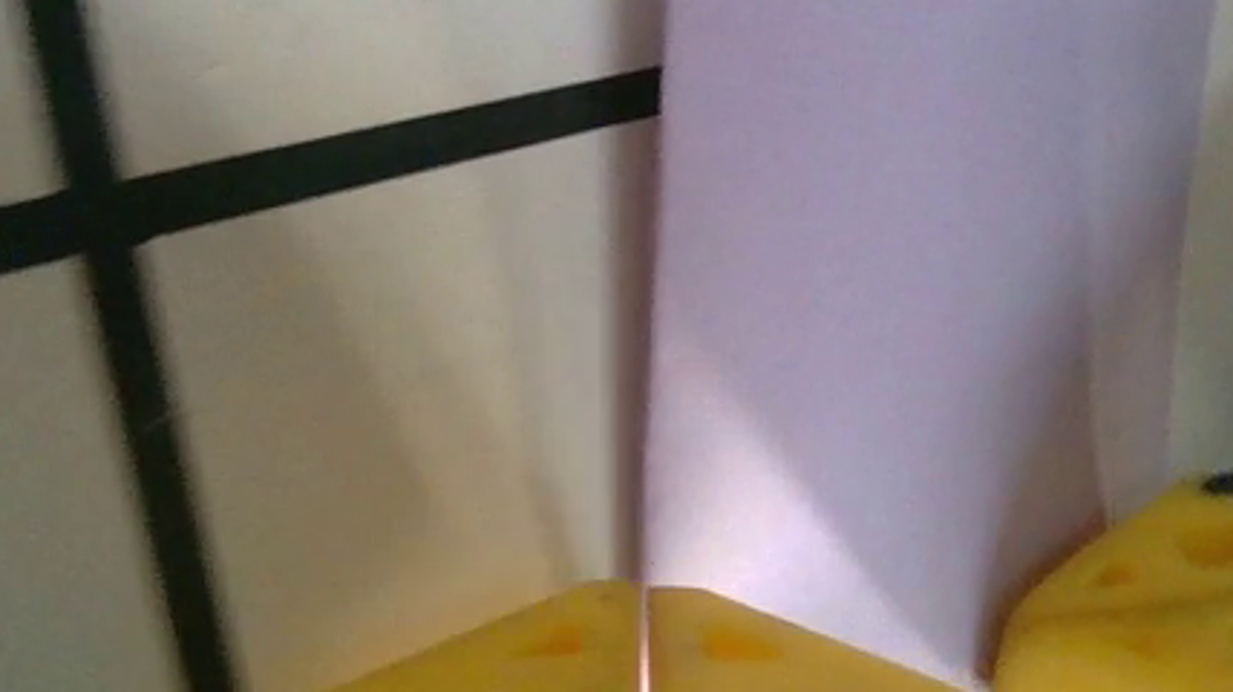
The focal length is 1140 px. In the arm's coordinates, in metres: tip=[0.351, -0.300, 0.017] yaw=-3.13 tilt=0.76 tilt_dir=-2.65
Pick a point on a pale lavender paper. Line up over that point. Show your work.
Pale lavender paper: at (926, 160)
Spot straight below the gripper: (596, 616)
Offset right in the picture ~ 0.041 m
Offset up in the picture ~ 0.037 m
Picture right, in the arm's axes = (cos(yaw), sin(yaw)) = (cos(-3.13), sin(-3.13)) = (-1.000, -0.012)
Picture up, in the arm's axes = (-sin(yaw), cos(yaw)) = (0.012, -1.000)
Move = offset right * picture right + offset up * picture up = 0.041 * (-1.000, -0.012) + 0.037 * (0.012, -1.000) = (-0.041, -0.037) m
New position = tip + move = (0.351, -0.300) + (-0.041, -0.037) = (0.310, -0.337) m
Length of the move = sqrt((-0.041)**2 + (-0.037)**2) = 0.055 m
Already lined up (within 0.02 m)? 0.055 >= 0.02, so no
